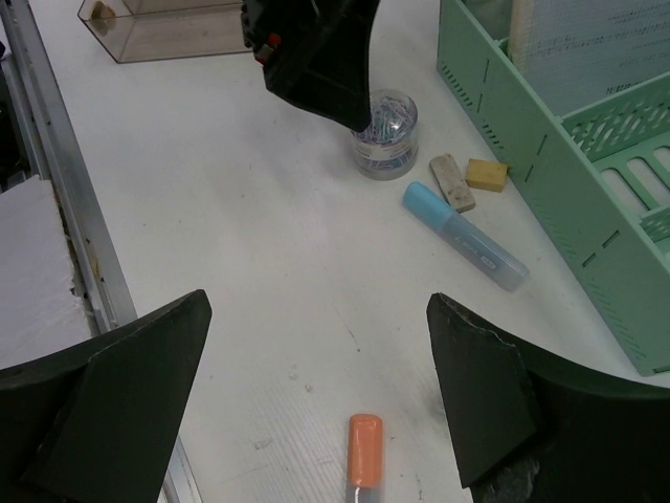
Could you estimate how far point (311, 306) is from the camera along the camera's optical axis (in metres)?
0.339

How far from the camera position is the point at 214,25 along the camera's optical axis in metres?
0.499

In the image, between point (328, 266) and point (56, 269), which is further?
point (56, 269)

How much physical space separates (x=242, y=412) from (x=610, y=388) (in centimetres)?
29.2

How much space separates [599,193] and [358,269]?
17.8cm

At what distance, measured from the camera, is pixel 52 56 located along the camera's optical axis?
0.534 meters

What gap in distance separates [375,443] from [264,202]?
22.9 centimetres

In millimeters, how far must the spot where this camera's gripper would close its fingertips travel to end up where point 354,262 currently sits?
199

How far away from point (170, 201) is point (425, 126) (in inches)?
10.24

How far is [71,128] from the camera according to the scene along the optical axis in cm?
48.3

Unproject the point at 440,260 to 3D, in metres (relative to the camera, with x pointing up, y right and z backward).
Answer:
(-0.002, 0.085, -0.335)

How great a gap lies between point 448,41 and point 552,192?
0.169 meters

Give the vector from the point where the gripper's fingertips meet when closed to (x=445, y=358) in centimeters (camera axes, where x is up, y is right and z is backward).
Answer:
(-1.5, 4.1, 2.0)

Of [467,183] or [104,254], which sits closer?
[467,183]

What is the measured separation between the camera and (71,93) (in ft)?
1.632

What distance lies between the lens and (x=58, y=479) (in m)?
0.071

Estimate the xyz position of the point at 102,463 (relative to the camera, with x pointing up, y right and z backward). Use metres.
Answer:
(-0.042, -0.047, -0.082)

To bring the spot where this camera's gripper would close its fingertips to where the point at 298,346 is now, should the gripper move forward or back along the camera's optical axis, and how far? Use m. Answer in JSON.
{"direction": "forward", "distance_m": 0.179}

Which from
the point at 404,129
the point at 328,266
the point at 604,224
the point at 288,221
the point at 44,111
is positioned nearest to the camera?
the point at 604,224

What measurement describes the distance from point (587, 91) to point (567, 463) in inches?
14.01

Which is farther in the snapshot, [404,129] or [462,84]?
[462,84]

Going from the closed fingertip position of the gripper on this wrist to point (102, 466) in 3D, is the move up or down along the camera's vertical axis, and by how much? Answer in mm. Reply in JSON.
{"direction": "down", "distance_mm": 26}

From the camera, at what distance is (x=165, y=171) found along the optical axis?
42.3cm

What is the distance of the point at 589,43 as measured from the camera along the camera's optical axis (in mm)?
297

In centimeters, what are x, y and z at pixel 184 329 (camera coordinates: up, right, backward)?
(-2.3, -4.7, -12.8)

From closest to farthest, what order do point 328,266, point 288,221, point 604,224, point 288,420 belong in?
point 604,224, point 288,420, point 328,266, point 288,221

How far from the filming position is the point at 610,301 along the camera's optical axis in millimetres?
279
